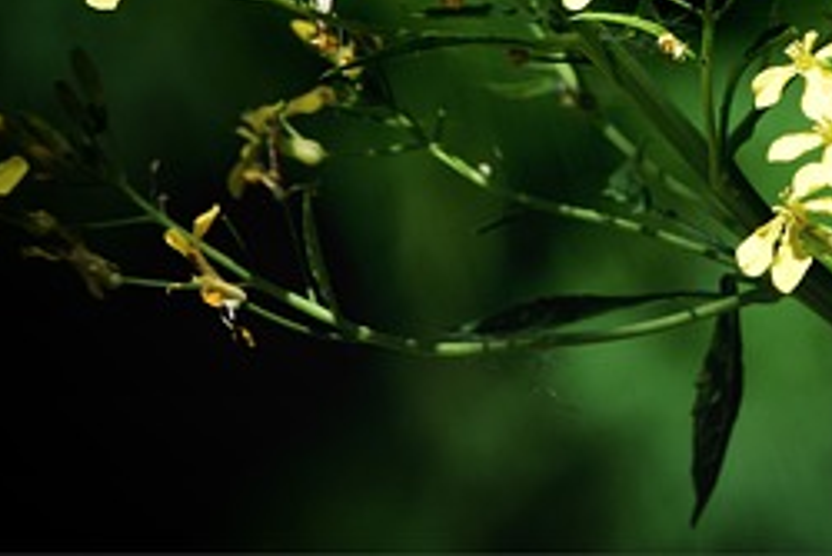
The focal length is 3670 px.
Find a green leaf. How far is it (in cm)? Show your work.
Pixel: (717, 407)
Edge pixels: (697, 524), (730, 278)
Size in pixels = sqrt((730 - 697)^2 + (524 - 278)^2) = 248 px
Physical size: about 3.1 cm
Depth = focal length * physical size / size in pixels = 3670 * 3.1 / 248 = 45.9 cm
